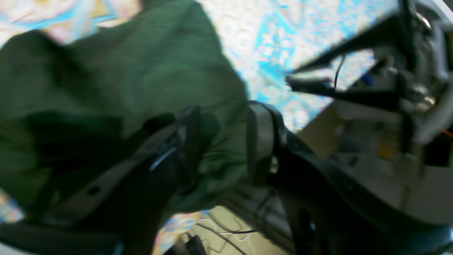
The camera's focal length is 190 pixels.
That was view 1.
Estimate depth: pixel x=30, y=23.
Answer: About 13.5 centimetres.
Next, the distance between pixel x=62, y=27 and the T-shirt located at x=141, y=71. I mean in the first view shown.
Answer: About 6.4 centimetres.
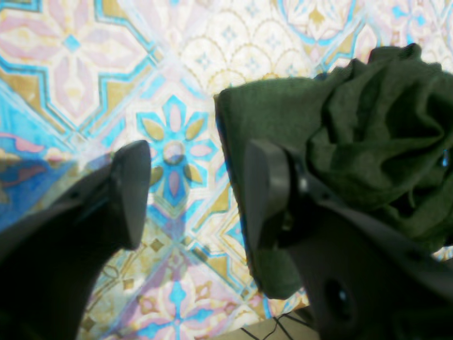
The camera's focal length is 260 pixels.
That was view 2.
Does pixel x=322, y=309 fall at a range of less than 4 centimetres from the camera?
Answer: No.
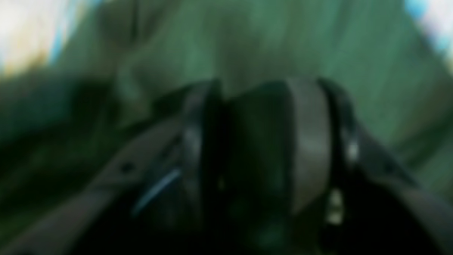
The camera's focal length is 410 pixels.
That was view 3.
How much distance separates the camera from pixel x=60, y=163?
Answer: About 14.4 centimetres.
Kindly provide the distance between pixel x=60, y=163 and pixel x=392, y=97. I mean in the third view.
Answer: About 15.4 centimetres.
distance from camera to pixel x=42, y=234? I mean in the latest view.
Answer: About 7.1 centimetres.
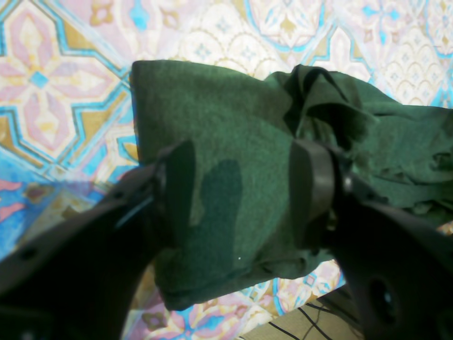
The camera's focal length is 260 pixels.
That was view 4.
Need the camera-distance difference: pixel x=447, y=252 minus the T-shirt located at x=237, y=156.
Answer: About -12.6 centimetres.
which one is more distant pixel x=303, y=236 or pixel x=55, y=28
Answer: Pixel x=55, y=28.
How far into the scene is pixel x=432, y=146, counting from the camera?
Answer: About 27.8 centimetres.
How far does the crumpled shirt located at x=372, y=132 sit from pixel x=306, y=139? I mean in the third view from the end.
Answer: About 5.4 centimetres.
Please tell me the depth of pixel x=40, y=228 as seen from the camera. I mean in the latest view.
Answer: About 16.9 centimetres.
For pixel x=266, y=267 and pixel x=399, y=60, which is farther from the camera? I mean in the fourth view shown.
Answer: Pixel x=399, y=60.
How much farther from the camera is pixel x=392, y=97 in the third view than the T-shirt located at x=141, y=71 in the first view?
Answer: 4.2 centimetres.
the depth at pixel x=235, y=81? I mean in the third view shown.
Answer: About 16.4 centimetres.
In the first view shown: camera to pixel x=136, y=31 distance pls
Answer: About 15.9 centimetres.
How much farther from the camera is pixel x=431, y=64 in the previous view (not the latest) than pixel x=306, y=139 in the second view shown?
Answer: 2.9 centimetres.
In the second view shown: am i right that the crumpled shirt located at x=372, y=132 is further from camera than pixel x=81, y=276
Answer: Yes.
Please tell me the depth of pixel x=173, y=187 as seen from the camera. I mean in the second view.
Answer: About 18.2 centimetres.
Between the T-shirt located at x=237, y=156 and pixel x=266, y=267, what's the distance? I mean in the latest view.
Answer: About 9.6 centimetres.
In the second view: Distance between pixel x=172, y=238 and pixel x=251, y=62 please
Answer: About 14.5 centimetres.
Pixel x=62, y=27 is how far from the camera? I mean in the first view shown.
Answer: About 14.6 centimetres.
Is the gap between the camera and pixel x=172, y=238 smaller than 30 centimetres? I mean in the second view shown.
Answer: Yes.
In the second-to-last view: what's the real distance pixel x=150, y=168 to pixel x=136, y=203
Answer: About 0.9 centimetres.
